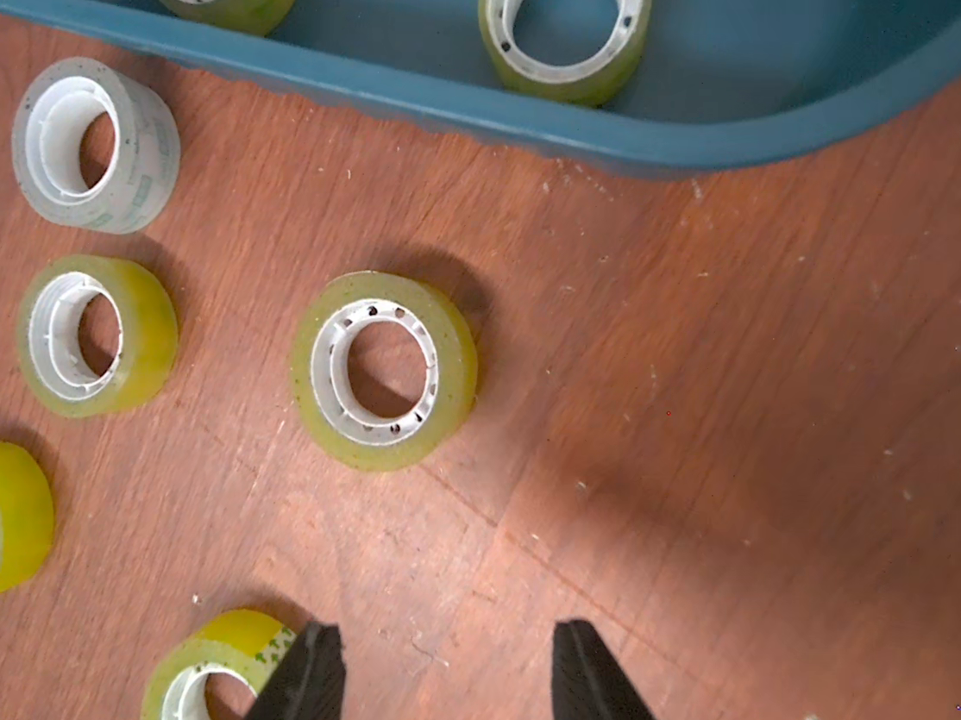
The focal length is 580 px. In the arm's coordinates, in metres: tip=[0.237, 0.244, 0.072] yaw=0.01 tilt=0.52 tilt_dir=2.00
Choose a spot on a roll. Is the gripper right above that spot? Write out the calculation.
Roll: at (386, 369)
Where the gripper would land: (513, 535)
Offset right in the image ~ -0.037 m
Offset up in the image ~ 0.041 m
Image right, in the arm's axes = (cos(yaw), sin(yaw)) = (cos(0.01), sin(0.01)) = (1.000, 0.010)
Image up, in the arm's axes = (-sin(yaw), cos(yaw)) = (-0.010, 1.000)
Move = offset right * image right + offset up * image up = -0.037 * (1.000, 0.010) + 0.041 * (-0.010, 1.000) = (-0.037, 0.041) m
New position = tip + move = (0.237, 0.244) + (-0.037, 0.041) = (0.200, 0.285) m
Distance to move = sqrt((-0.037)**2 + 0.041**2) = 0.055 m
Lined up (within 0.02 m)? 0.055 >= 0.02, so no
